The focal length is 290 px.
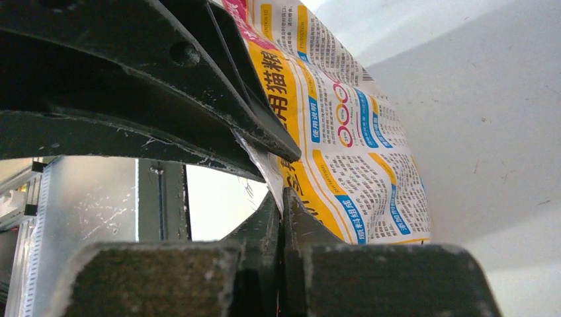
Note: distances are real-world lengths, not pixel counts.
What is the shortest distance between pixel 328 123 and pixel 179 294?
18.3cm

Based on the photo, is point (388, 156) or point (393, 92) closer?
point (388, 156)

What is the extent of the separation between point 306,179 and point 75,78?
12.0cm

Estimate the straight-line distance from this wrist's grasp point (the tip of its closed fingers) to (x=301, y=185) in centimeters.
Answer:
1.7

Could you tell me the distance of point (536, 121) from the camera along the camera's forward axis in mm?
307

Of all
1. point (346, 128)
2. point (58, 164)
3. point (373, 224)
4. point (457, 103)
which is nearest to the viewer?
point (373, 224)

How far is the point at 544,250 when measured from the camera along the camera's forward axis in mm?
277

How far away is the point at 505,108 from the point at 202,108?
36.3cm

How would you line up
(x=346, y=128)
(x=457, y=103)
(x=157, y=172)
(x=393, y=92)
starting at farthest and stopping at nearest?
1. (x=157, y=172)
2. (x=393, y=92)
3. (x=457, y=103)
4. (x=346, y=128)

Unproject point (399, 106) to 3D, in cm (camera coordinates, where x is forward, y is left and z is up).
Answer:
(37.9, -15.6, 7.0)

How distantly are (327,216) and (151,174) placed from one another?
49.5cm

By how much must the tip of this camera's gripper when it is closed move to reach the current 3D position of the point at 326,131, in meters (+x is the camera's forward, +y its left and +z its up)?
(0.052, -0.031, 0.038)

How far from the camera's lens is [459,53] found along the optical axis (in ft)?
1.190

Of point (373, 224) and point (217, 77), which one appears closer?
point (217, 77)

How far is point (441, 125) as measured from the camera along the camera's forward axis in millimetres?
350

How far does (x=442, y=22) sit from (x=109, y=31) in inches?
17.22

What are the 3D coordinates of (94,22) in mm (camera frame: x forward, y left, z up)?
(63, 42, 31)

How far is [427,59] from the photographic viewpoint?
0.379 meters

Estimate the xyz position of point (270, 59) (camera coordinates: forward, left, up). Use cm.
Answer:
(18.4, 0.8, 6.4)

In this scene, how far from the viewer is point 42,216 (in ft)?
2.363

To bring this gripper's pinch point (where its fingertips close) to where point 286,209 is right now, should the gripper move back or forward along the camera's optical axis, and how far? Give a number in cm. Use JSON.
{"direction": "back", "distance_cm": 4.0}

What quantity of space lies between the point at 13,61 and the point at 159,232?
49.3 cm

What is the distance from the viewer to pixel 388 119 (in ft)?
0.890

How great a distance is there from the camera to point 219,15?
12.9 centimetres

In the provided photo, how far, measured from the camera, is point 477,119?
1.095 feet

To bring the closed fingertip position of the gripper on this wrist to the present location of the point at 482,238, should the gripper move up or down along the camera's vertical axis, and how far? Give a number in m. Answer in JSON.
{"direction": "down", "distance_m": 0.067}

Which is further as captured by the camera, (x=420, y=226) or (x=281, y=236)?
(x=420, y=226)
